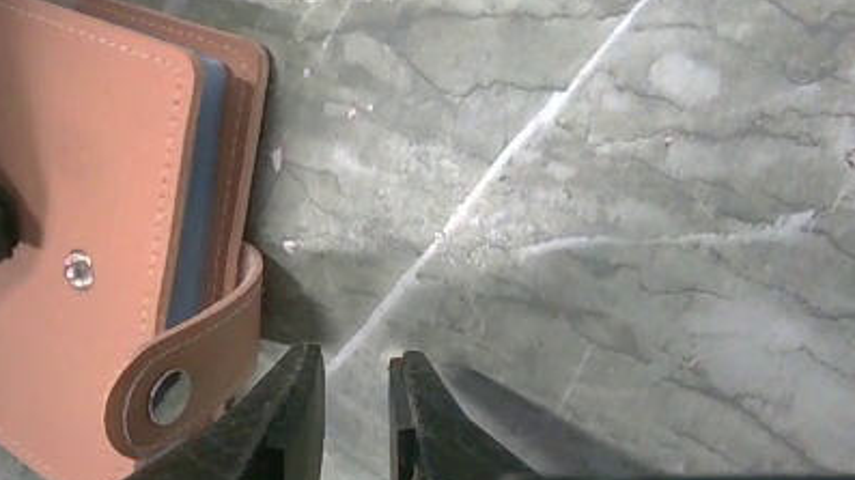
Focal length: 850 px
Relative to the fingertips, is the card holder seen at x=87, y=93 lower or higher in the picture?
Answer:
The card holder seen at x=87, y=93 is higher in the picture.
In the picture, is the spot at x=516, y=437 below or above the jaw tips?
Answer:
In the picture, the spot at x=516, y=437 is below the jaw tips.
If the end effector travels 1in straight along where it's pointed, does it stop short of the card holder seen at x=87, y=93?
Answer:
yes
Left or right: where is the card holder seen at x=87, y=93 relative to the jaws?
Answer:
For the card holder seen at x=87, y=93, it's left.
